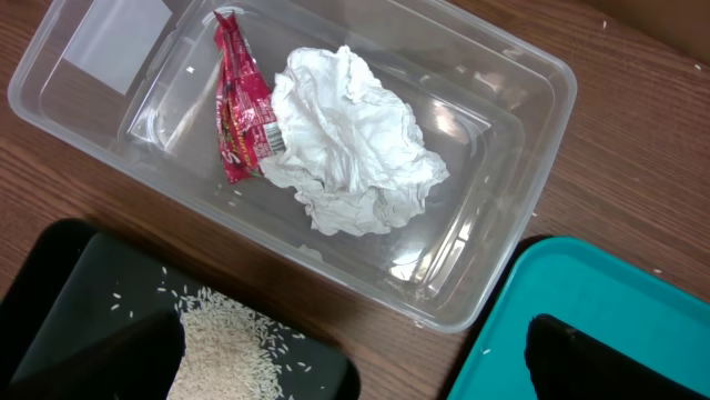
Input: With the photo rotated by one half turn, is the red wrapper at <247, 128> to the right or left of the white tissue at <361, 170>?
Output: right
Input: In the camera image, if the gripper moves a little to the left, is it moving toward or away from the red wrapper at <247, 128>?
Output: toward
